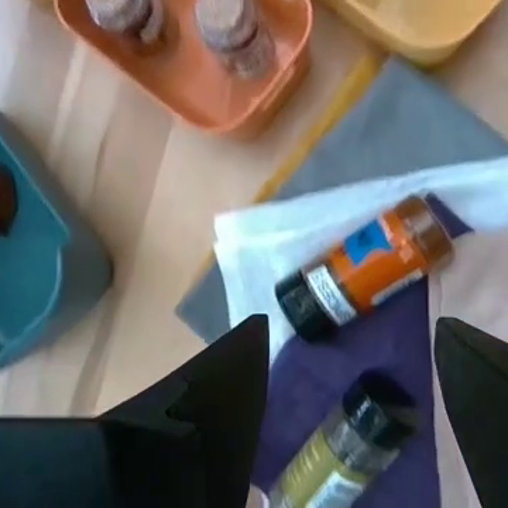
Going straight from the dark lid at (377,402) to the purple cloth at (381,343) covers 4.4 centimetres.
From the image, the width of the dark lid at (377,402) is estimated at 4.2 centimetres.
